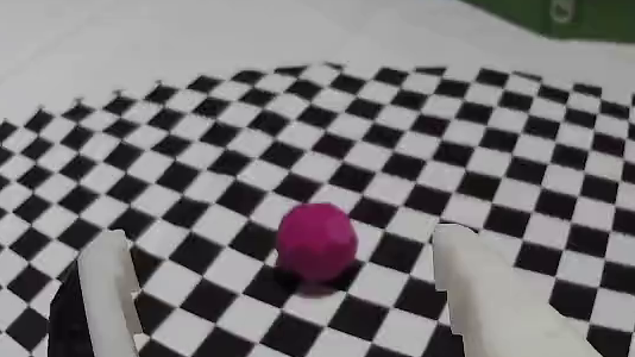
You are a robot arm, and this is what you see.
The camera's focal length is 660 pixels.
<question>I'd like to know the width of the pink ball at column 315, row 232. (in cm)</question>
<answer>3.2 cm</answer>
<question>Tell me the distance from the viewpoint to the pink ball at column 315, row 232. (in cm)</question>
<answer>25.2 cm</answer>
